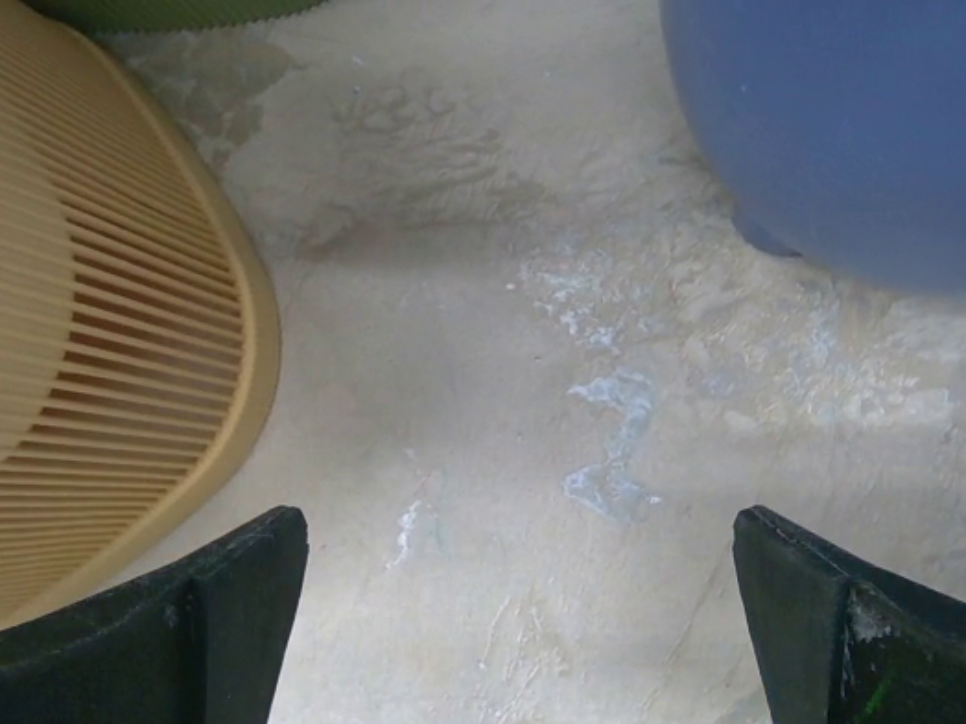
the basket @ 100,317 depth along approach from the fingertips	8.5 cm
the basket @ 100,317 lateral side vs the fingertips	left
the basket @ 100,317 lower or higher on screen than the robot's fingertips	higher
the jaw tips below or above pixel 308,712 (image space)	above
